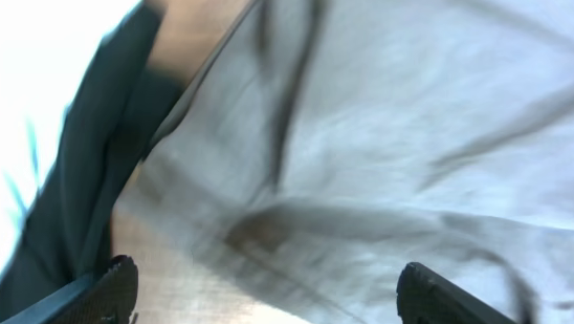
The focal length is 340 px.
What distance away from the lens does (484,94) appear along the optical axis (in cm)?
19.8

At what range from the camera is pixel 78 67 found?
15.7 cm

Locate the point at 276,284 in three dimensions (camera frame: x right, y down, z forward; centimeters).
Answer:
(-0.7, 7.5, 21.1)

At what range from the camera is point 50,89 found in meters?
0.16

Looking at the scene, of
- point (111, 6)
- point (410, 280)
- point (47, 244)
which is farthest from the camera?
point (47, 244)

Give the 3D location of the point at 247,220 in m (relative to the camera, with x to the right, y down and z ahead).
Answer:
(-0.023, 0.034, 0.201)

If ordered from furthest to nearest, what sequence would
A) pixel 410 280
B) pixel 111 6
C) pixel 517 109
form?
pixel 517 109 → pixel 111 6 → pixel 410 280

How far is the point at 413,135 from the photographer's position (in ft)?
0.65

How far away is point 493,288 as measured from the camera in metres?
0.23

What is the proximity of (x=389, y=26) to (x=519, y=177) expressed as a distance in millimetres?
121

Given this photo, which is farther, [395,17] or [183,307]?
[183,307]

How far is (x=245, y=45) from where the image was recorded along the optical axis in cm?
18.0

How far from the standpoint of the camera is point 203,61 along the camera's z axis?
0.588 feet

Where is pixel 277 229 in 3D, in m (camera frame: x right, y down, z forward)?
(-0.006, 0.040, 0.204)

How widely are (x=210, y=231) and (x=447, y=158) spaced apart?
0.480 ft

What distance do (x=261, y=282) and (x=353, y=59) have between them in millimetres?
142

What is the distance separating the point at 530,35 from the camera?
0.19m

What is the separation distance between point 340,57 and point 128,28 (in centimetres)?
10.9

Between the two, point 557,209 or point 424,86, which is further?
point 557,209

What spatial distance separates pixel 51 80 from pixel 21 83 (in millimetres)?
13

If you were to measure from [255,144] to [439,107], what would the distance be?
10.7cm

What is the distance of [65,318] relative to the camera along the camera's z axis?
0.06m

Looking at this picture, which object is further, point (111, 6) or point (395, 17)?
point (395, 17)
